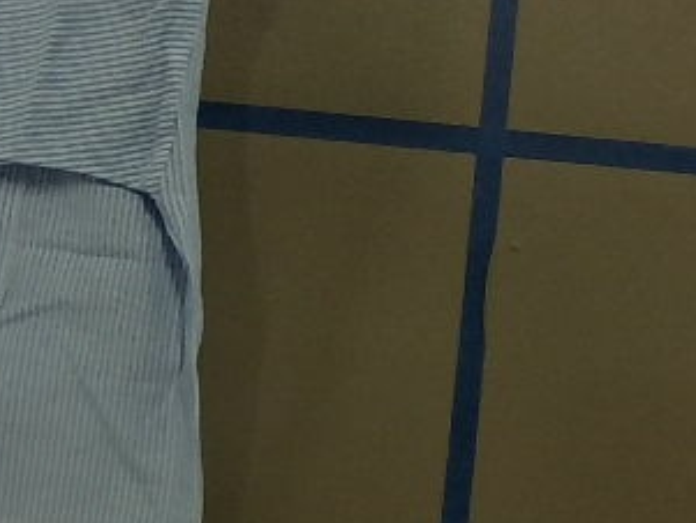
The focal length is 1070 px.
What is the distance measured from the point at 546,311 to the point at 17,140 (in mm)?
197

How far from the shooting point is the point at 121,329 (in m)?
0.38

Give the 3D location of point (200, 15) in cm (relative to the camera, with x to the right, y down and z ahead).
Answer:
(-5.2, -8.7, 37.4)

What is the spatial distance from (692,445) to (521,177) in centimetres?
11.4

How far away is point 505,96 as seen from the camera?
1.281 ft

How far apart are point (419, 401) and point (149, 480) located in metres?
0.10

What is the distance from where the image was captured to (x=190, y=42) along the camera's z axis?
372 mm

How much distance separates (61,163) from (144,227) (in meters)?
0.04

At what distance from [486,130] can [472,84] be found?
18mm

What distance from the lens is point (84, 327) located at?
0.38m

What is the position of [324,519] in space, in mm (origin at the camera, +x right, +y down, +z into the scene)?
(-8, 91, 383)

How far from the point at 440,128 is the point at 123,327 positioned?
0.13 m

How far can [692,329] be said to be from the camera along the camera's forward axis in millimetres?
390

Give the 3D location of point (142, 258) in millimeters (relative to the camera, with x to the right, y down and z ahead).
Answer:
(-72, -1, 376)

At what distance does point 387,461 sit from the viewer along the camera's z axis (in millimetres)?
385

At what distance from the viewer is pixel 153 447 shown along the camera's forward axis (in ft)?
1.25

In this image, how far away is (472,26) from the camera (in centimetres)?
39.1

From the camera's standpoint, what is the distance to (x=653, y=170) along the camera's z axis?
0.39m
